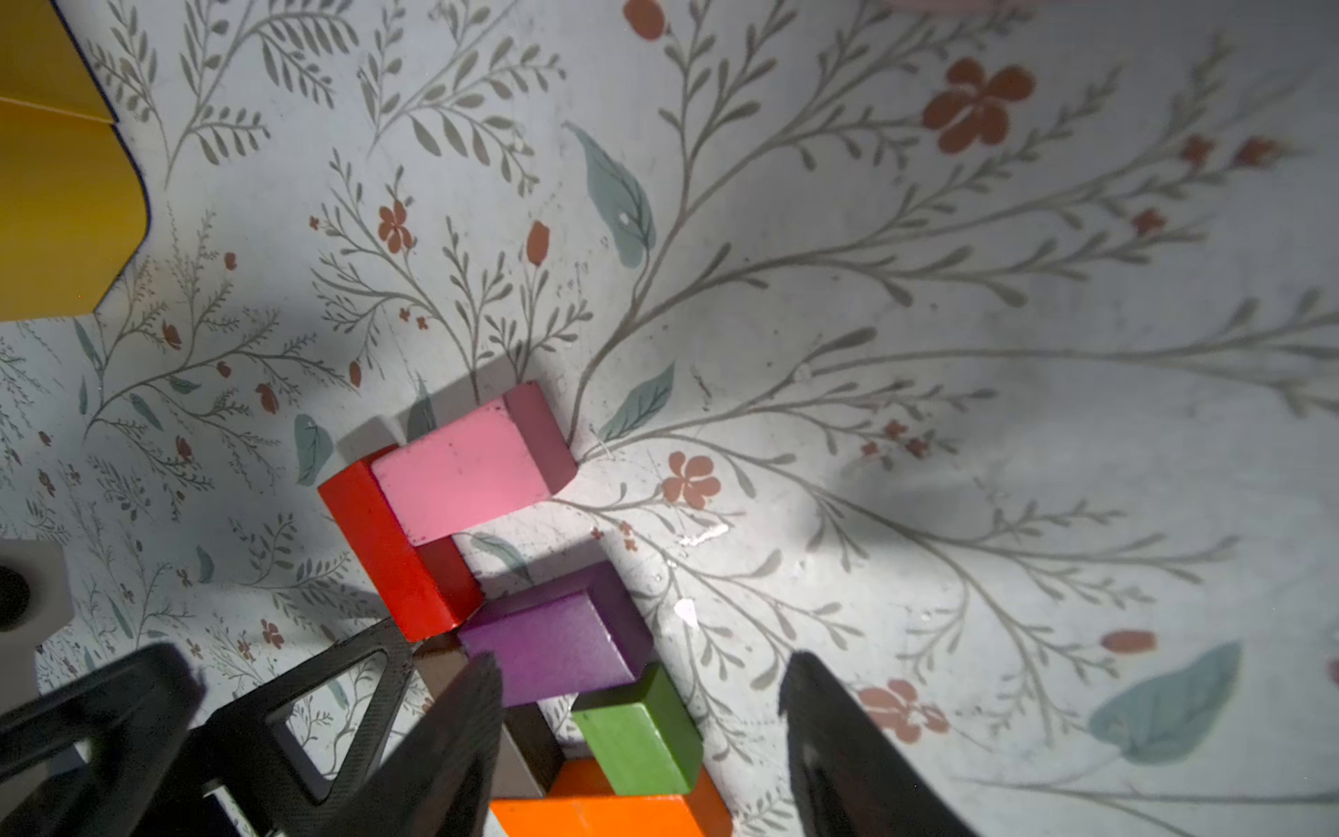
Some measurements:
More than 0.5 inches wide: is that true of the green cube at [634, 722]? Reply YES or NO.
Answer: YES.
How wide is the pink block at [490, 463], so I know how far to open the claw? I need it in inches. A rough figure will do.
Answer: 1 inch.
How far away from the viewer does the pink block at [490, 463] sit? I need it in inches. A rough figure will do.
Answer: 5 inches.
